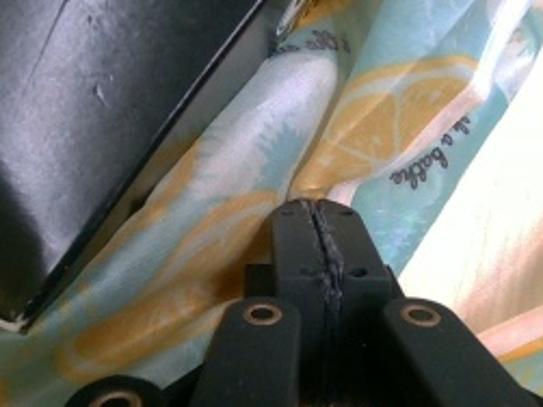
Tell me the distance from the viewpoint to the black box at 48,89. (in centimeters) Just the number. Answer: 7.7
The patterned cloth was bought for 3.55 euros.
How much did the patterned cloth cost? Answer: 3.55 euros
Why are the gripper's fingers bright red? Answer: They aren't red; they're black.
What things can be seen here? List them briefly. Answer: Patterned cloth, a dark flat-sided object, a gripper
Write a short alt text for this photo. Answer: A robot gripper reaches down to a crumpled, fruit-patterned cloth beside a dark object.
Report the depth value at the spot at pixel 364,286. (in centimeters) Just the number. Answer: 7.4
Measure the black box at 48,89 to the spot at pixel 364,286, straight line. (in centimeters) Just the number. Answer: 6.0
